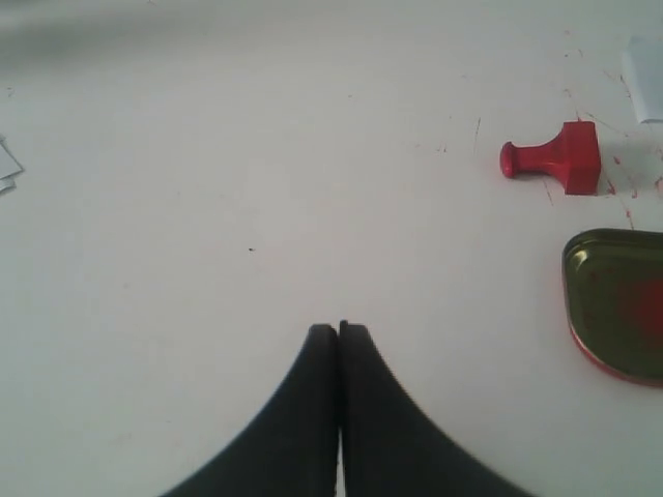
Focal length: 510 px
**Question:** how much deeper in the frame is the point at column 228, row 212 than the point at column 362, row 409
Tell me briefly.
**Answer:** Roughly 229 mm farther from the camera.

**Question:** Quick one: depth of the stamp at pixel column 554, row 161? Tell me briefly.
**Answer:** Roughly 299 mm from the viewpoint.

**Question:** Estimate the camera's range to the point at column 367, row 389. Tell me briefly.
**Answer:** Somewhere near 86 mm.

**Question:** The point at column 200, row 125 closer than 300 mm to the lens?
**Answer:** Nope.

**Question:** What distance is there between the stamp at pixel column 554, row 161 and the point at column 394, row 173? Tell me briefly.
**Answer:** Estimated: 93 mm.

